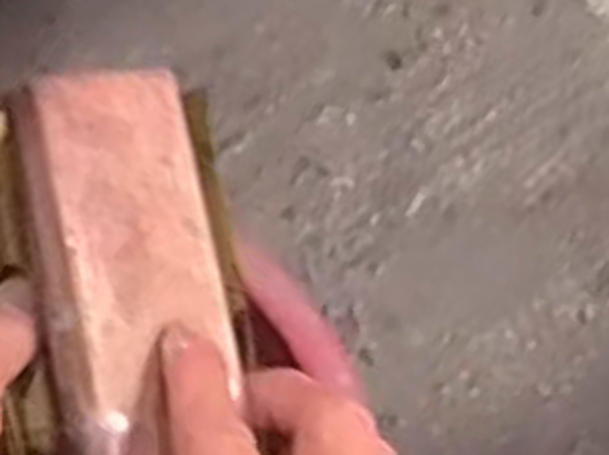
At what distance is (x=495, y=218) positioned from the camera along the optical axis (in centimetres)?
80.8

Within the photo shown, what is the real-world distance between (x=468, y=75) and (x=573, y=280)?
0.154 metres

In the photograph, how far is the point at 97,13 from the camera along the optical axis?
0.870 meters

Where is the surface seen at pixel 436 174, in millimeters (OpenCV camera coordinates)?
(79, -32, 821)

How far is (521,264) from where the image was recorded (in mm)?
792

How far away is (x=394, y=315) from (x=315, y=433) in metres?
0.399

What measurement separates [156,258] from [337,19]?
0.509 m

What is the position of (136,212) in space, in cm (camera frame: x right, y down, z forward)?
(-4.9, -0.4, 39.8)

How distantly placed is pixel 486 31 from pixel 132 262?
53.6cm

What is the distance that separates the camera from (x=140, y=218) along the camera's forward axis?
0.398 meters

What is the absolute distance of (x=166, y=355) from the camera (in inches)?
15.03

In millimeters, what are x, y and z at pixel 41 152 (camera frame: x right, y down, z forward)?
(-74, -21, 384)

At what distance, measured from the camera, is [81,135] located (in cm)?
39.1

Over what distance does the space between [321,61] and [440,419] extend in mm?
248

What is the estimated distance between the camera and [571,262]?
796 millimetres

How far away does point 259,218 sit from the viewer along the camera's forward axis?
31.55 inches

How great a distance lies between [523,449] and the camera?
2.409 feet
